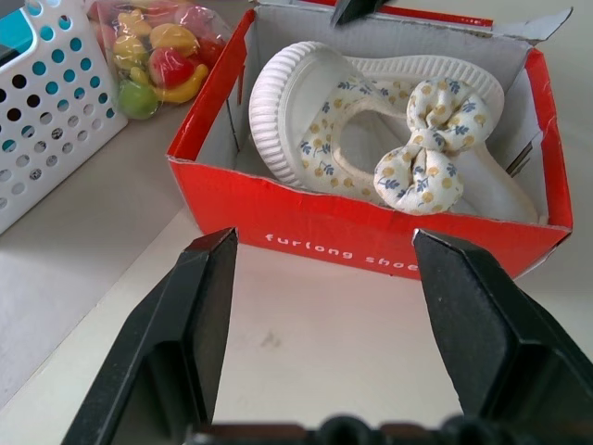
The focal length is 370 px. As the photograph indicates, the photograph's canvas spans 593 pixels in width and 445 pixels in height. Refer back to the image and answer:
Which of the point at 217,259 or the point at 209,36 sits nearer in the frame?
the point at 217,259

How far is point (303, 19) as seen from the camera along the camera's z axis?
25.7 centimetres

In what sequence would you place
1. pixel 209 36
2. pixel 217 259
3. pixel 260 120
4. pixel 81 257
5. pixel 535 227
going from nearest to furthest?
pixel 217 259, pixel 535 227, pixel 260 120, pixel 81 257, pixel 209 36

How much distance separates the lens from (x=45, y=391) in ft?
0.671

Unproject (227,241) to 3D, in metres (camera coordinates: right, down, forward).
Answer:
(-0.017, 0.005, 0.093)

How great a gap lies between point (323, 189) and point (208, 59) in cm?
18.5

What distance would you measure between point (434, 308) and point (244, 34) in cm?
23.4

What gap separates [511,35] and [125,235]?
0.292m

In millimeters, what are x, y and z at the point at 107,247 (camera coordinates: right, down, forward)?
(-131, 17, 252)

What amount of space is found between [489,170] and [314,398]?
0.511ft

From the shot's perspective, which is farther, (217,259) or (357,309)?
(357,309)

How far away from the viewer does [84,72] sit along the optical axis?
0.826 ft

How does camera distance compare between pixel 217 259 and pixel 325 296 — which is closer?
pixel 217 259

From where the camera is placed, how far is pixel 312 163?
206 mm

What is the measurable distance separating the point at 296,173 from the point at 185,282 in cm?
14.3

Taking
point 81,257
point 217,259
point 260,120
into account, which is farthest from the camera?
point 81,257

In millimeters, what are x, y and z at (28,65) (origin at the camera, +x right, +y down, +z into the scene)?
(-160, -95, 217)

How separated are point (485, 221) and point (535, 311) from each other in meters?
0.113

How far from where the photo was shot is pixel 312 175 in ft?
0.679

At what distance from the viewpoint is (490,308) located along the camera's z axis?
6.6 centimetres

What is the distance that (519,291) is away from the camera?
0.068m

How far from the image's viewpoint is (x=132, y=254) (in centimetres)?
24.9

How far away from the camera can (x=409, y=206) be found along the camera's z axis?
168mm
